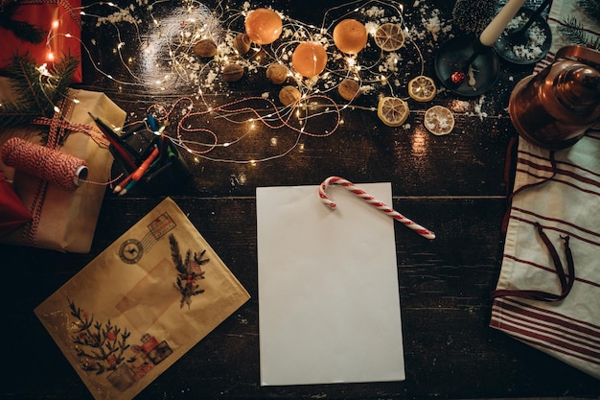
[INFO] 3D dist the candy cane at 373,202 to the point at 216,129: 10.2 inches.
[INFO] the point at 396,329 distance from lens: 29.2 inches.
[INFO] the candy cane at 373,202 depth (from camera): 29.6 inches.
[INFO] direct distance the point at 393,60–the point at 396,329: 15.9 inches.
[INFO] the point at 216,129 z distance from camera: 30.5 inches.
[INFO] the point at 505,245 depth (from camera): 29.7 inches.
